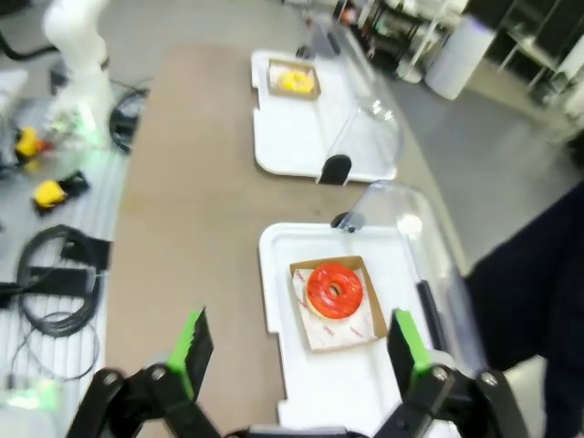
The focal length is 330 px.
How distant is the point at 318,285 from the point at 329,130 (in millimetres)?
410

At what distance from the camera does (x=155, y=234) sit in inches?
20.11

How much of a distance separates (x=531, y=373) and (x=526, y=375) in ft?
0.206

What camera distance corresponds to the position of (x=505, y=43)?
3.598 metres

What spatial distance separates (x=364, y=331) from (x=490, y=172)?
2453 millimetres

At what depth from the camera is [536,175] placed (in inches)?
102.81

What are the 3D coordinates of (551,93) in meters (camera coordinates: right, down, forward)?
(4.107, -2.106, 3.749)

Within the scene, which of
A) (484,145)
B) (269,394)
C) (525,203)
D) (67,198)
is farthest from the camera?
(484,145)

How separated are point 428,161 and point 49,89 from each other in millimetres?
2379

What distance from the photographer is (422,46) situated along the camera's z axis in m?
2.604

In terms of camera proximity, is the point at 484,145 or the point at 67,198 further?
the point at 484,145

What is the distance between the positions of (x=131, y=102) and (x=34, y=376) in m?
0.739

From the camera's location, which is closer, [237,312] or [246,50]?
[237,312]

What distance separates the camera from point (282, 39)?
262.4 centimetres

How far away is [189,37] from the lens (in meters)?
2.314

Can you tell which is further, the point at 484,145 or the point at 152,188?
the point at 484,145

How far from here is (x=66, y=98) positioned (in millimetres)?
664

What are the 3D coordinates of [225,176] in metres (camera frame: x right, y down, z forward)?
(-0.125, -0.094, 0.608)

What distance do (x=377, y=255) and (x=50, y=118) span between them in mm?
872

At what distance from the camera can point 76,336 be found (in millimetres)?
506

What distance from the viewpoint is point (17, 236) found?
22.15 inches

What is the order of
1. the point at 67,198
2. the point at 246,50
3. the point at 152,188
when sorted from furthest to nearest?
the point at 246,50 > the point at 67,198 > the point at 152,188

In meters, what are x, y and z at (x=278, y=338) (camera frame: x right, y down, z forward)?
(-0.019, 0.160, 0.452)
